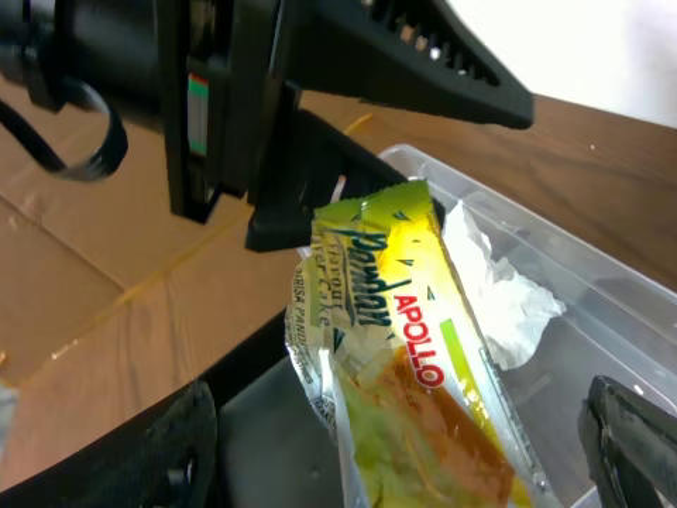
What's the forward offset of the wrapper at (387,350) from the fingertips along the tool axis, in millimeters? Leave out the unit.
34
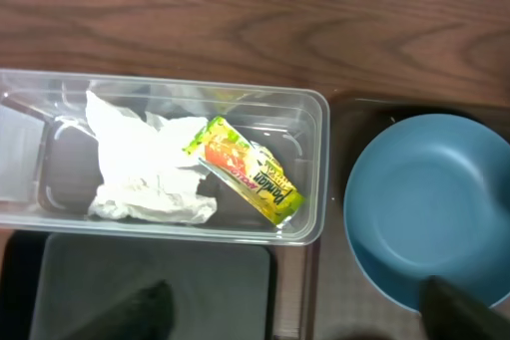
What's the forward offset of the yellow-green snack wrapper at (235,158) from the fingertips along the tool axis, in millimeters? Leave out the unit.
254
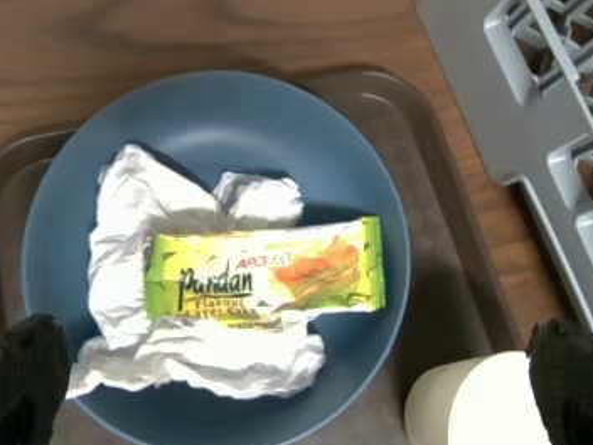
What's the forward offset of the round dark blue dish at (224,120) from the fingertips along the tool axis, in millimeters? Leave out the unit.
239
